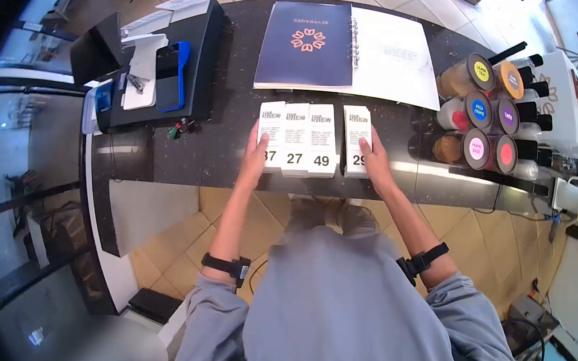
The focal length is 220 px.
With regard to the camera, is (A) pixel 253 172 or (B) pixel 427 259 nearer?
(B) pixel 427 259

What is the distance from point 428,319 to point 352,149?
395 mm

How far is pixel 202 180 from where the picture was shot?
2.004 ft

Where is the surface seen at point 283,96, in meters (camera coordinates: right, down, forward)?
(-0.018, -0.221, 0.555)

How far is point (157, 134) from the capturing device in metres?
0.611

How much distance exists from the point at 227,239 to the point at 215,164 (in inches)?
10.35

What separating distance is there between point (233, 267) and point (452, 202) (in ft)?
2.149

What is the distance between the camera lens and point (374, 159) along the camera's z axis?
0.449m

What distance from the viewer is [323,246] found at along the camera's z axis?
47.9cm

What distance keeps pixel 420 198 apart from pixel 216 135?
24.29 inches

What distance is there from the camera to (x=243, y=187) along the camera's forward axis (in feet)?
1.521

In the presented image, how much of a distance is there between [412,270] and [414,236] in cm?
7.4

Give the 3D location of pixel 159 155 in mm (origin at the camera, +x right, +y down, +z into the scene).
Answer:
(-410, -85, 614)

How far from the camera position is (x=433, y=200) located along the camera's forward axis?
1.837ft

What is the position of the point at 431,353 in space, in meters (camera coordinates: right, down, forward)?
(0.145, 0.178, 0.139)

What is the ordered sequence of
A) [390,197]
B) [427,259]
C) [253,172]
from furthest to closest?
[253,172]
[390,197]
[427,259]

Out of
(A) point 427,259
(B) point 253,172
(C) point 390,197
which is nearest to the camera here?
(A) point 427,259

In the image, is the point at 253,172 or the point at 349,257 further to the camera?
the point at 253,172

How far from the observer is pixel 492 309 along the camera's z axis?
18.4 centimetres

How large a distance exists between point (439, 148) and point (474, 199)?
0.863 ft

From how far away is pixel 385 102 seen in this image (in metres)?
0.532

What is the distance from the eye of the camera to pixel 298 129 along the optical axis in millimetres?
517
